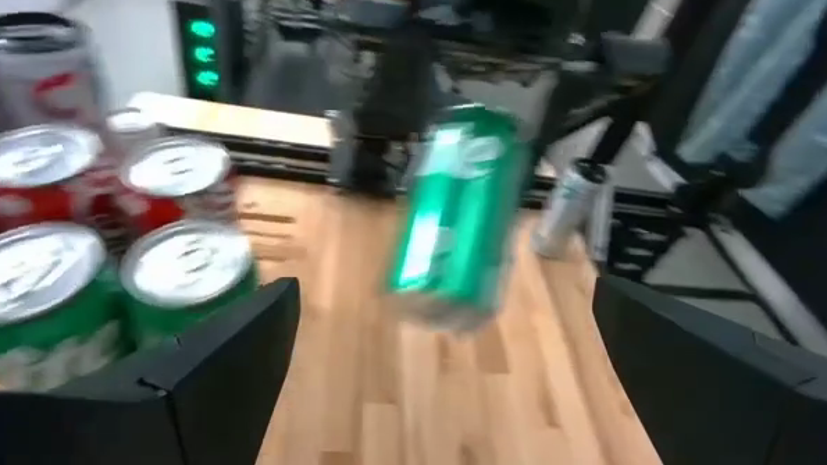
Right now, the silver can at (35,49) is 30.7 centimetres from the gripper tips.
Relative to the gripper, the green can at (189,273) is on the left.
From the end effector fingertips to the red can at (177,176) it is 21.3 centimetres.
The fingertips would come level with the green can at (189,273) after a forward move of 9.8 centimetres.
